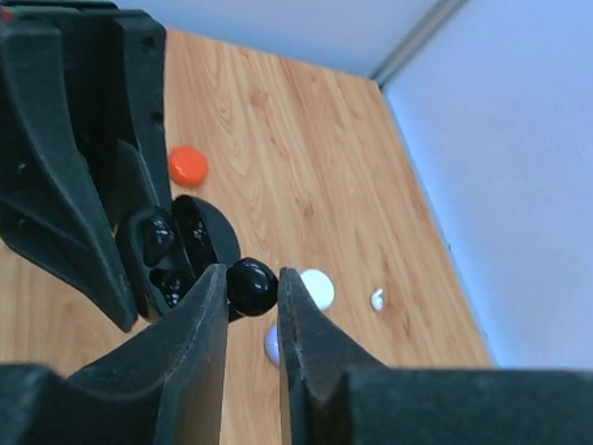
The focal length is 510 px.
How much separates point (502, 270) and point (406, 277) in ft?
0.494

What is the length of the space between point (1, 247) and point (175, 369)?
17.27 inches

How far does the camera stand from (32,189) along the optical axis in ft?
0.711

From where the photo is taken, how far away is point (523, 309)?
28.27 inches

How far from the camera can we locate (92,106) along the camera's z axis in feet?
0.727

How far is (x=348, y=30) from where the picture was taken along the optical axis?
839 millimetres

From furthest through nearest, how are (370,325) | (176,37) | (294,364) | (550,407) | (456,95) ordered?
1. (456,95)
2. (176,37)
3. (370,325)
4. (294,364)
5. (550,407)

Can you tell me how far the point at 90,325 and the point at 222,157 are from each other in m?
0.272

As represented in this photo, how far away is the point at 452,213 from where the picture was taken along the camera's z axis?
0.822 metres

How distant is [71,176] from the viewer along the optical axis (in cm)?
19.5

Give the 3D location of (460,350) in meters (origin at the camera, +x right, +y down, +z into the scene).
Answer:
(0.220, 0.172, 0.693)

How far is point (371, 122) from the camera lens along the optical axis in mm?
857

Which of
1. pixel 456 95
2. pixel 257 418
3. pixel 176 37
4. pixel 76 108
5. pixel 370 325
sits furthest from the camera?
pixel 456 95

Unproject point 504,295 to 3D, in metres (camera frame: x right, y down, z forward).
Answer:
(0.299, 0.105, 0.741)

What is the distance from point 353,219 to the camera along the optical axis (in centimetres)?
70.8

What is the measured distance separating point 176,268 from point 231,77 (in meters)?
0.571

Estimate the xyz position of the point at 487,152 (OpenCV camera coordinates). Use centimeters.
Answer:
(28.8, -10.7, 77.4)

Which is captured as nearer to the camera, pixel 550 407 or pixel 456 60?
pixel 550 407

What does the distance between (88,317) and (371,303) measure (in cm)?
34.4

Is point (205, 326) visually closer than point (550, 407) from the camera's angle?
No

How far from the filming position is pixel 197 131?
63.4 centimetres

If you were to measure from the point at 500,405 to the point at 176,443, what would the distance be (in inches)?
1.75

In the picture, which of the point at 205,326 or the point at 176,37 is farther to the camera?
the point at 176,37
